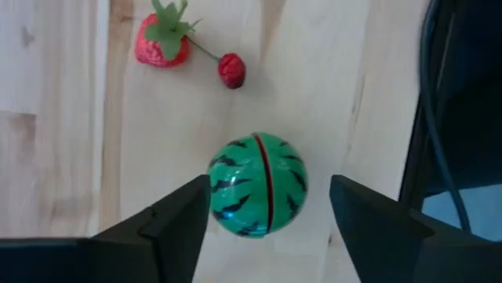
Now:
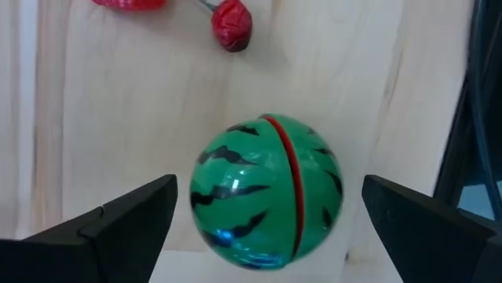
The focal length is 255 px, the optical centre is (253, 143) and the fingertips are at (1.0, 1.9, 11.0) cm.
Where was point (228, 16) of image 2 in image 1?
[228, 67]
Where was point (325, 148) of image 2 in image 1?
[292, 155]
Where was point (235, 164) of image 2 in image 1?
[232, 167]
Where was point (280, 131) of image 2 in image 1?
[260, 145]
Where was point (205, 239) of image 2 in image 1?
[215, 214]
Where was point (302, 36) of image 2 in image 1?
[284, 73]
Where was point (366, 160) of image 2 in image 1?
[340, 162]
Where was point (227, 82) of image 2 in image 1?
[229, 109]
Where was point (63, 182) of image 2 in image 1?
[121, 182]
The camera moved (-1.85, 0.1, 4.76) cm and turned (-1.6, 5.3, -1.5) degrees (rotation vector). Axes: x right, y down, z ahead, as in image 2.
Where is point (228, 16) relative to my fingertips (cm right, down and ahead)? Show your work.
In image 1: (228, 67)
Lens distortion: small
Corrected for the turn = (228, 67) rotated by (1.6, -5.3, 1.5) degrees = (206, 57)
Shift in y = 57 − 16 = 41 px
Pixels from centre = 57 − 143 = -86 px
Depth = (focal length × move down − pixels from centre × move ahead) / shift = (255 × 0.1 − (-86) × 4.76) / 41 = (25.5 − (-409.36)) / 41 = 434.86 / 41 = 10.6 cm
Right of the camera = (x − centre x) × depth / focal length = (228 − 253) × 10.6 / 255 = -1.0 cm
Down from the camera = (y − centre y) × depth / focal length = (16 − 143) × 10.6 / 255 = -5.3 cm
From the fingertips = (right, down, depth) − fingertips = (-1.0, -5.3, 10.6) − (1.0, 1.9, 11.0) = (-2.0, -7.2, -0.4) cm
Is that point where the fingertips would close? no
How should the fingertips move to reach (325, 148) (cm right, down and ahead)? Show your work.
In image 1: (292, 155)
Lens distortion: small
Corrected for the turn = (292, 155) rotated by (1.6, -5.3, 1.5) degrees = (268, 148)
Shift in x = 268 − 325 = -57 px
Pixels from centre = 268 − 253 = 15 px
Depth = (focal length × move right − pixels from centre × move ahead) / shift = (255 × (-1.85) − 15 × 4.76) / (-57) = (-471.75 − 71.4) / (-57) = -543.15 / (-57) = 9.5 cm
Right of the camera = (x − centre x) × depth / focal length = (325 − 253) × 9.5 / 255 = 2.7 cm
Down from the camera = (y − centre y) × depth / focal length = (148 − 143) × 9.5 / 255 = 0.2 cm
From the fingertips = (right, down, depth) − fingertips = (2.7, 0.2, 9.5) − (1.0, 1.9, 11.0) = (1.7, -1.7, -1.5) cm
Is that point where the fingertips would close? no
